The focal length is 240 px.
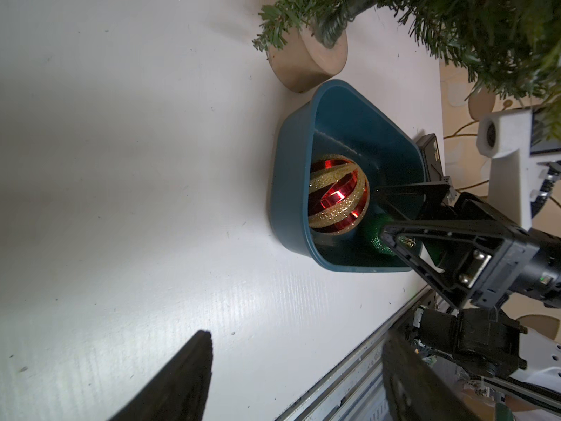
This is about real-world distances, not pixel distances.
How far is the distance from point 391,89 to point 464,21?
29.5 cm

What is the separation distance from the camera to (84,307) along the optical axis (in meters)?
0.15

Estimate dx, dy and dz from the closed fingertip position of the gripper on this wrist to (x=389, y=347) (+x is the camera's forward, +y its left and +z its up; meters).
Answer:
(-0.011, -0.033, 0.002)

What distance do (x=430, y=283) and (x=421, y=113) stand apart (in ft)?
1.46

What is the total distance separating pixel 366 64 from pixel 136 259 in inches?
15.32

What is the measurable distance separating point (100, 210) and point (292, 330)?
0.659ft

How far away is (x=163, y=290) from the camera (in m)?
0.18

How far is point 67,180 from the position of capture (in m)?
0.15

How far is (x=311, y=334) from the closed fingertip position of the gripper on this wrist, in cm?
19.8

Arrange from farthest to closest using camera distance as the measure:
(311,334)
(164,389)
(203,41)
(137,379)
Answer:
(311,334) → (203,41) → (137,379) → (164,389)

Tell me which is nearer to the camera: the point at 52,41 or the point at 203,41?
the point at 52,41

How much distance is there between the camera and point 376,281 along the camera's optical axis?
0.36 metres

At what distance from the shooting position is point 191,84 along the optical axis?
0.19 m

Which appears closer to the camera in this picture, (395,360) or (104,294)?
(395,360)

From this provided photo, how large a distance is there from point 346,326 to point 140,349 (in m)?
0.24

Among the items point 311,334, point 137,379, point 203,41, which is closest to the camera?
point 137,379

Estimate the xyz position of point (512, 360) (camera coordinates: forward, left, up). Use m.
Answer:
(0.311, -0.332, -0.200)

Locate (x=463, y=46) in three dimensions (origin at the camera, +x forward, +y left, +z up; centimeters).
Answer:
(15.5, -12.9, 10.8)

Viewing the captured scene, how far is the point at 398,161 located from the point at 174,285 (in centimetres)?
32.9

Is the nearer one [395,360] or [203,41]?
[395,360]

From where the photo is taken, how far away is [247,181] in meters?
0.22

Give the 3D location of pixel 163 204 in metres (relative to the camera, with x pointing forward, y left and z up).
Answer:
(0.181, 0.085, 0.004)

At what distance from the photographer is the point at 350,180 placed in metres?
0.21

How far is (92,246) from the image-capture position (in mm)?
157

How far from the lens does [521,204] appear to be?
0.17 metres

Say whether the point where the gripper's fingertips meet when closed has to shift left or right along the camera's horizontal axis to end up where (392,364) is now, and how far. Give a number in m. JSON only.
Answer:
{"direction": "right", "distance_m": 0.033}

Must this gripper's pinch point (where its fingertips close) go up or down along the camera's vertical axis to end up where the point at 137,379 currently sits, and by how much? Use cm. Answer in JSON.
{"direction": "down", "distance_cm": 5.9}
